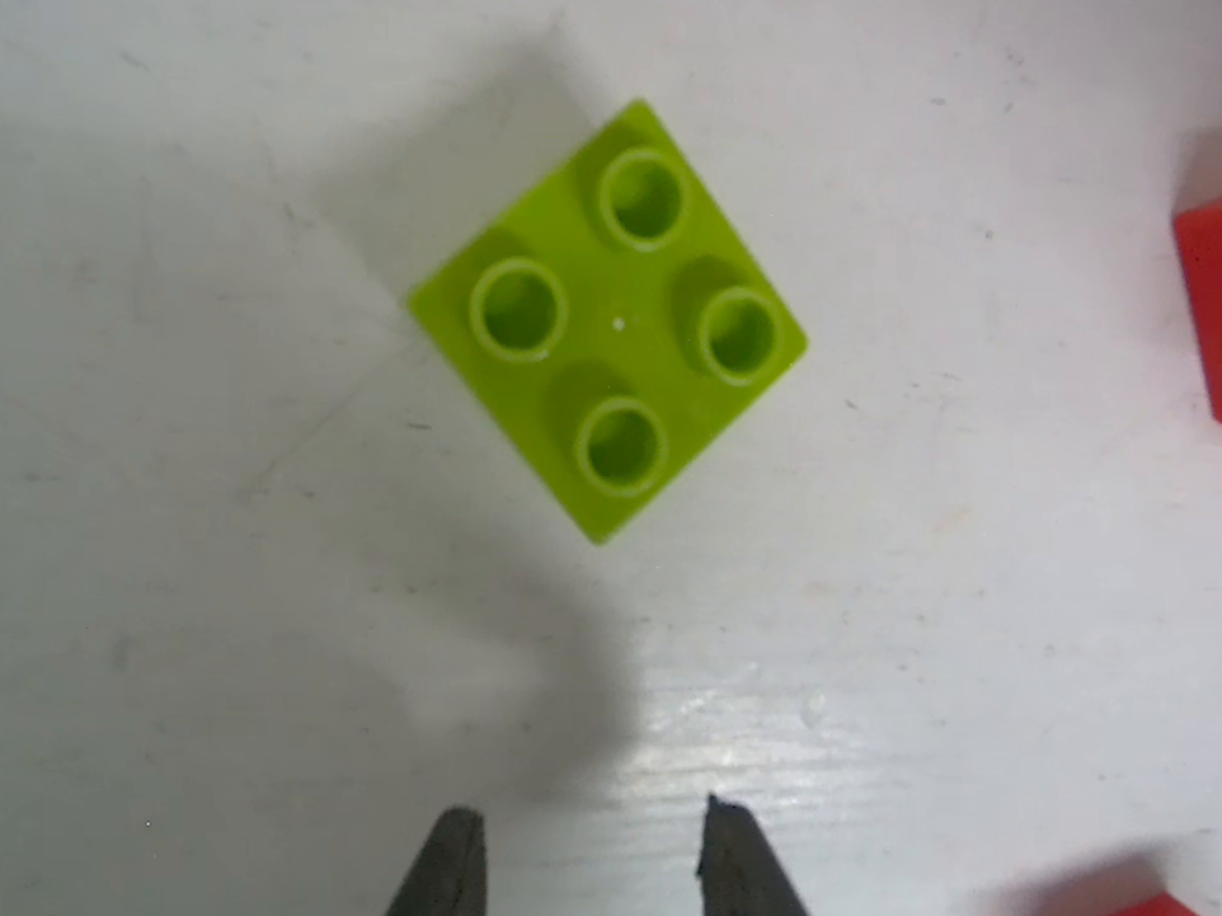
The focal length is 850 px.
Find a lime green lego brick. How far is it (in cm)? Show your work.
Position in the image: (607, 319)
Edges: (517, 203), (716, 436)
Span in pixels = √((716 − 517)² + (436 − 203)²) = 306 px
True span ≈ 3.0 cm
Depth = focal length × true span / span in pixels = 850 × 3.0 / 306 = 8.3 cm
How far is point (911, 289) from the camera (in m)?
0.115
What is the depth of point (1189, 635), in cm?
13.0
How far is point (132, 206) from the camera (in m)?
0.093
